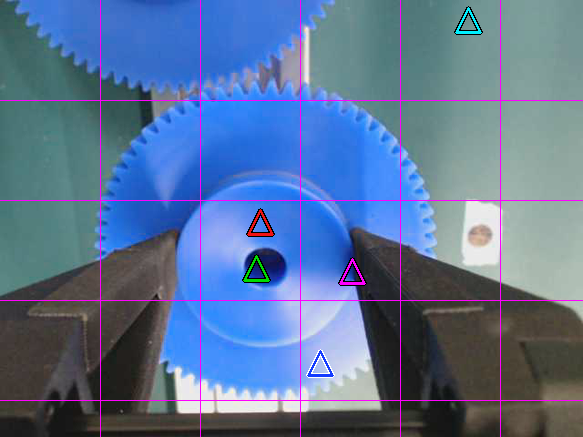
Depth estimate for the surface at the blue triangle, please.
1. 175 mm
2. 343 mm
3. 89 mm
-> 1
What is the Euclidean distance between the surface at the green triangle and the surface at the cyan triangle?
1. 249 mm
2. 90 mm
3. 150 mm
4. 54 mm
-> 3
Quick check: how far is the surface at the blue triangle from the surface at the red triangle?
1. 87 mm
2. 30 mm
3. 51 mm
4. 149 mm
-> 3
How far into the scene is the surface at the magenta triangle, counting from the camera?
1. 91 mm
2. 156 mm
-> 2
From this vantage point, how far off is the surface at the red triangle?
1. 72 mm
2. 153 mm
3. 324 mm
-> 2
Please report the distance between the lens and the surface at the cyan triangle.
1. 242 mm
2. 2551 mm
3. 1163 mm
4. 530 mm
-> 1
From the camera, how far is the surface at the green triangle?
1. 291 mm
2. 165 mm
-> 2
